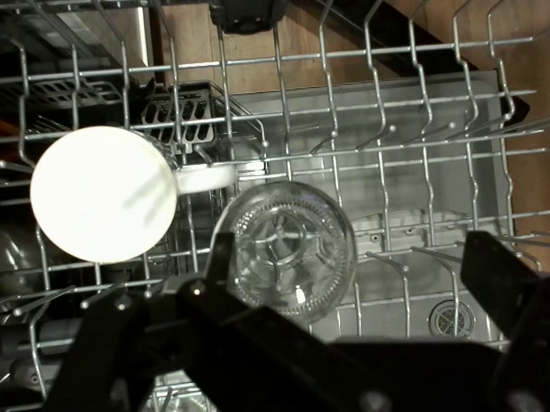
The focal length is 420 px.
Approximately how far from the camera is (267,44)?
962 mm

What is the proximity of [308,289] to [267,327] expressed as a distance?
11.5cm

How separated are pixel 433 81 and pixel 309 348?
83.5 cm

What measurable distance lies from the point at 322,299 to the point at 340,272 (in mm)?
16

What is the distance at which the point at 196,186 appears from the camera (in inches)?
10.55

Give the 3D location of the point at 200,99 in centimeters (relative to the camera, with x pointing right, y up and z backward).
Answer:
(-9.5, 13.6, -53.8)

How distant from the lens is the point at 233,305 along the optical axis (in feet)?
0.350

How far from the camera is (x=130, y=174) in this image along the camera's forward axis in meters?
0.246

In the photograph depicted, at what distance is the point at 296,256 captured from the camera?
209mm

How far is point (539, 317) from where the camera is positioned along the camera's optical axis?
96 mm

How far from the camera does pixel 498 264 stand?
137 mm

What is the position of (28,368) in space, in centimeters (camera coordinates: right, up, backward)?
(-20.4, -13.5, -34.7)

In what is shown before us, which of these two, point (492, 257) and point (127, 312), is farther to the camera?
point (492, 257)

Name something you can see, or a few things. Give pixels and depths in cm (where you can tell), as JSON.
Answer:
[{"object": "white cup", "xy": [102, 194], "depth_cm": 24.4}, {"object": "clear glass bottle", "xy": [285, 246]}, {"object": "dishwasher rack", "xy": [381, 154]}]

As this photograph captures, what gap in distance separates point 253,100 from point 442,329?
53.6 cm

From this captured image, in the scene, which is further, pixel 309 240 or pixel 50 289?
pixel 50 289

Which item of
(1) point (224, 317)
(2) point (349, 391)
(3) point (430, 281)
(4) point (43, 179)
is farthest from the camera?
(3) point (430, 281)

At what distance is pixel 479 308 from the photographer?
769 millimetres
